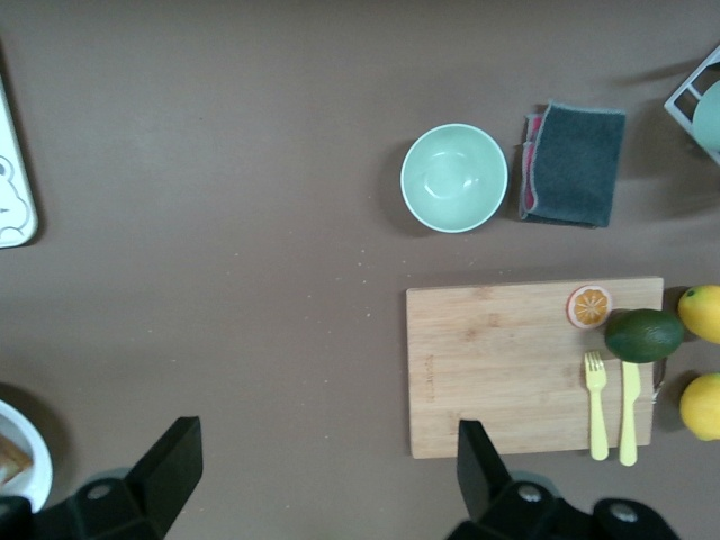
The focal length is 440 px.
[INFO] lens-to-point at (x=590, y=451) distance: 0.605 m
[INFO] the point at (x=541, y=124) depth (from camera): 0.512 m
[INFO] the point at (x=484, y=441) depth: 0.131 m
